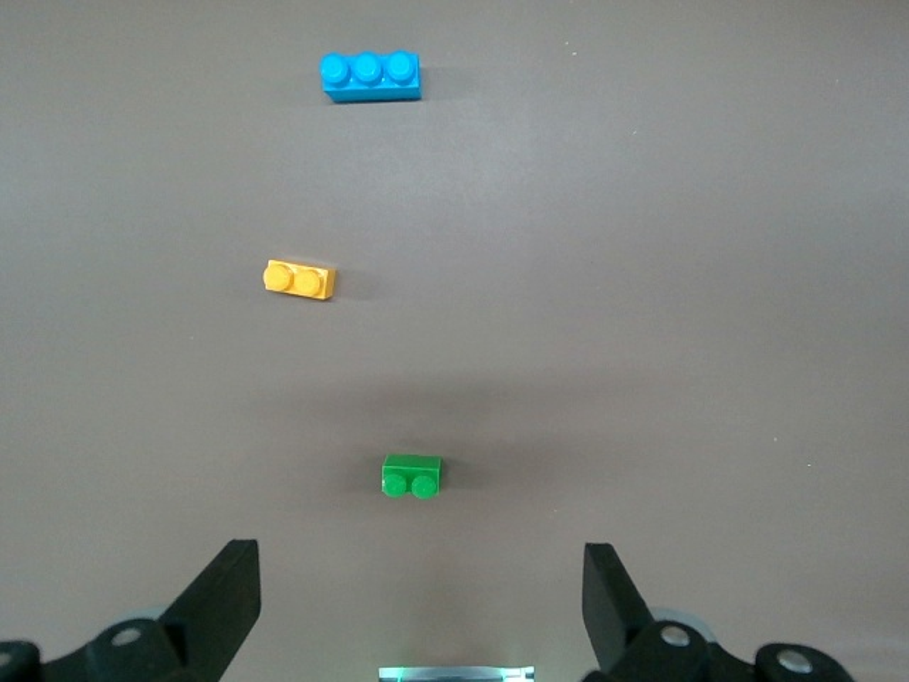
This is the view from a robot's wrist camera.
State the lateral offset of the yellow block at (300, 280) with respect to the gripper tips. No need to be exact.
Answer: Close to 15 centimeters left.
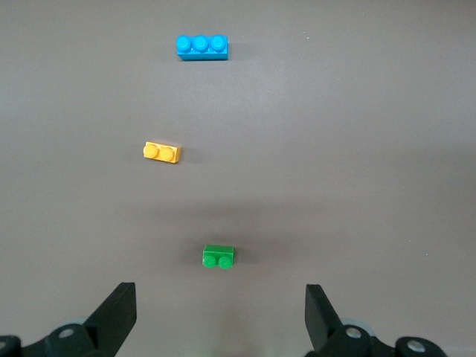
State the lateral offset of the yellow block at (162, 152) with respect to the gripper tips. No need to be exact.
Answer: Close to 14 centimeters left.
